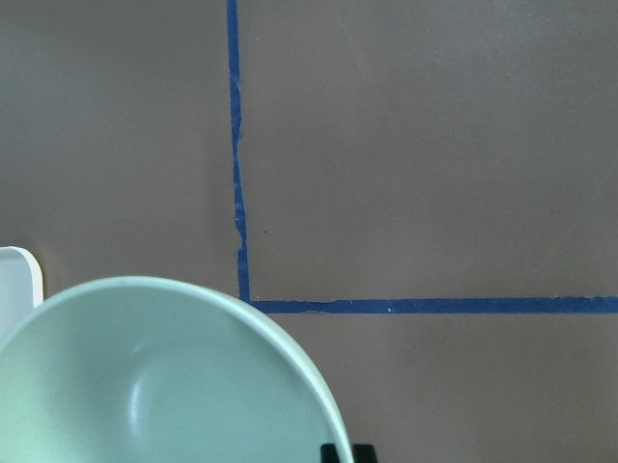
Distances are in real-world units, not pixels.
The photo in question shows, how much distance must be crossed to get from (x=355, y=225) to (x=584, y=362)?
0.533 ft

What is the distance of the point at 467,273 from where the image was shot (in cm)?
28.8

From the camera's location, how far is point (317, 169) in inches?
12.93

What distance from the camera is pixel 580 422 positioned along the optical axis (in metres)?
0.263

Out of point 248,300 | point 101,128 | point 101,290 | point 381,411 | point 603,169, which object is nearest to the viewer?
point 101,290

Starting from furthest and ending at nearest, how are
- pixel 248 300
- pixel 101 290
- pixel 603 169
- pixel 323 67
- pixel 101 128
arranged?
pixel 101 128 → pixel 248 300 → pixel 323 67 → pixel 603 169 → pixel 101 290

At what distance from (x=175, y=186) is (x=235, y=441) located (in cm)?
24.5

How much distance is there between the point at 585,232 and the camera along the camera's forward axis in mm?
263

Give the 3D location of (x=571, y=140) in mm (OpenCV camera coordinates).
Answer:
(156, -54, 267)

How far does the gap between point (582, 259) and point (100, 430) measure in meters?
0.269

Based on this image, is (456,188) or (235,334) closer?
(235,334)

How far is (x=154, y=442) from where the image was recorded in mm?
189

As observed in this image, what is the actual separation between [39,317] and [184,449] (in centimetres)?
8.0

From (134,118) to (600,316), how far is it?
0.383 metres

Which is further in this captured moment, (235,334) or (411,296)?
(411,296)

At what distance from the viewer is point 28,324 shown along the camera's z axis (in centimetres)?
17.6

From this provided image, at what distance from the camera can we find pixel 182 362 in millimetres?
188

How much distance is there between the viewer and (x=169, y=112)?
0.381m

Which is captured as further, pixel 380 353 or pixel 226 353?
pixel 380 353

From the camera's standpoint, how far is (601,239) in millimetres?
260

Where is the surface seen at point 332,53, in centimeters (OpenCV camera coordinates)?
(1.6, -12.9, 32.5)

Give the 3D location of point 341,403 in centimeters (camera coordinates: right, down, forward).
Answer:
(2.2, 12.4, 31.8)

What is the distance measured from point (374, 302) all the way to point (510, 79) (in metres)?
0.169
